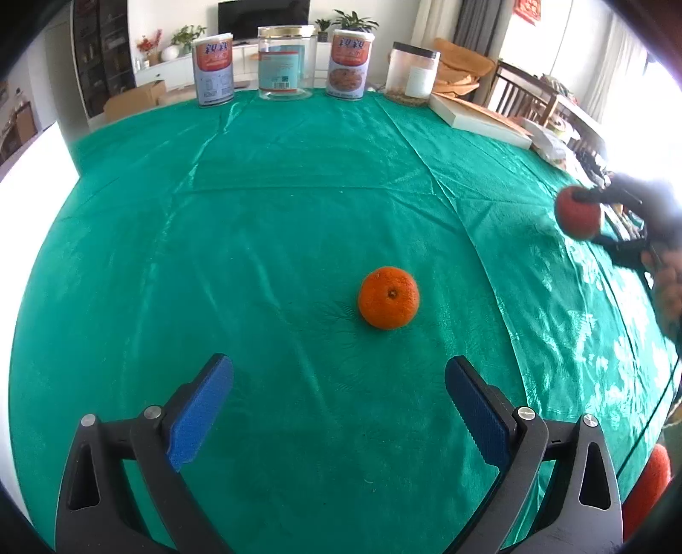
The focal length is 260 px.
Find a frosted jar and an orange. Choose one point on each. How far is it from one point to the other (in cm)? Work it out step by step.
Frosted jar: at (413, 66), depth ≈ 30.5 cm
Orange: at (389, 293), depth ≈ 12.8 cm
Gap in the image plane ≈ 36.7 cm
Depth gap = 30.5 - 12.8 = 17.7 cm
Total distance = sqrt(gap in the image plane^2 + depth gap^2) = sqrt(36.7^2 + 17.7^2) = 40.7 cm
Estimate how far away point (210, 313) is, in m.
0.14
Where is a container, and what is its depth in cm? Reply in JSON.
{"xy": [342, 64], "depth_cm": 29.0}
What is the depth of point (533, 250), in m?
0.20
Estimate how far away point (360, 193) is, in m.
0.20
